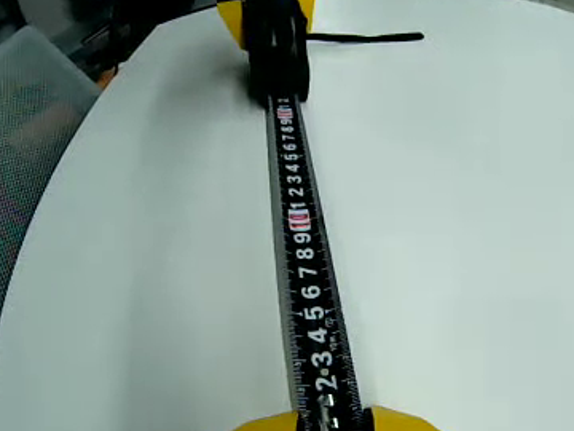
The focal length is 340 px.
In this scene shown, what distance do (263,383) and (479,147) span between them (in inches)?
7.93

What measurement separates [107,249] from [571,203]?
1.000 ft

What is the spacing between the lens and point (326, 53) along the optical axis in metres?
0.320

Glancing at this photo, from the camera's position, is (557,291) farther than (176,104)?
No

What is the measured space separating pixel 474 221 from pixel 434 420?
111mm

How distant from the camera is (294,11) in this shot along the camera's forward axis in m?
0.224

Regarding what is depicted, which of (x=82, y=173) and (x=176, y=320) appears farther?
(x=82, y=173)

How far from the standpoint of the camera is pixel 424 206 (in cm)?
17.9

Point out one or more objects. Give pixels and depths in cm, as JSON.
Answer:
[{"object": "blade", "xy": [305, 268], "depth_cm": 15.5}]

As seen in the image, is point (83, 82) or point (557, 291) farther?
point (83, 82)

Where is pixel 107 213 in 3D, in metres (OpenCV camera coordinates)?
(-0.129, -0.004, 0.218)

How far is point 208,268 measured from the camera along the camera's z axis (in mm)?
175

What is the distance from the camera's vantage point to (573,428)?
0.289 feet

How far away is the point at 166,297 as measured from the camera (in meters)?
0.168

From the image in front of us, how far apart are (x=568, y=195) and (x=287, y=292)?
0.638 ft

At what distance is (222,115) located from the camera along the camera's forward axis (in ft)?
0.876

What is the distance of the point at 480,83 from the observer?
259 millimetres

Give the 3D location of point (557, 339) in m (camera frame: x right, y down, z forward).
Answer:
(0.130, 0.059, 0.117)
